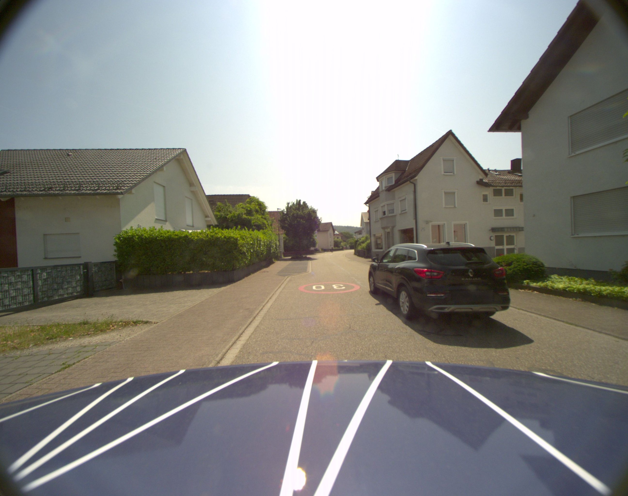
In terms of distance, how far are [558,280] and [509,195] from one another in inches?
594

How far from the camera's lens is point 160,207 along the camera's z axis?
1320 cm

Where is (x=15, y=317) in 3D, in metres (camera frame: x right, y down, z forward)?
(-8.74, 1.96, 6.43)

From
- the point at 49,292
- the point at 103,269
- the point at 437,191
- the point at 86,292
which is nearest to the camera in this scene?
the point at 49,292

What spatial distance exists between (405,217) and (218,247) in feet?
48.5

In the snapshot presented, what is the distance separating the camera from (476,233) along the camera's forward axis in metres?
17.3

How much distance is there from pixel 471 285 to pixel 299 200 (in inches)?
1171

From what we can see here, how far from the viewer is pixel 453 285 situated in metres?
3.26

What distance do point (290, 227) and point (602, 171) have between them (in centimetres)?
2609

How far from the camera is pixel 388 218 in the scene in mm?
20554

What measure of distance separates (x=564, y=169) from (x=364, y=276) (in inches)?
333

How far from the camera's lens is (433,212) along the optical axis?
55.0ft

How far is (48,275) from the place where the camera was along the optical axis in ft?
23.7

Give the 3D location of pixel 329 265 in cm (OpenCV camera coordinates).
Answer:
(123, 131, 1918)

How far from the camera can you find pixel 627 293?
16.9ft

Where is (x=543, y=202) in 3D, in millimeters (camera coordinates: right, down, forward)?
(8589, -1799, 8301)

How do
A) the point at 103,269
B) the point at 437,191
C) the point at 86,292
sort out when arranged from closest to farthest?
the point at 86,292, the point at 103,269, the point at 437,191

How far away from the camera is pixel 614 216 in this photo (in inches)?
257

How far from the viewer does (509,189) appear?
18.4m

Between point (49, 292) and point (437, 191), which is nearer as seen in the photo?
point (49, 292)

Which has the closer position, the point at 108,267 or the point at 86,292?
the point at 86,292

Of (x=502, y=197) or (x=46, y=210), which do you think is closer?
(x=46, y=210)

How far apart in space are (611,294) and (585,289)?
56.4 inches
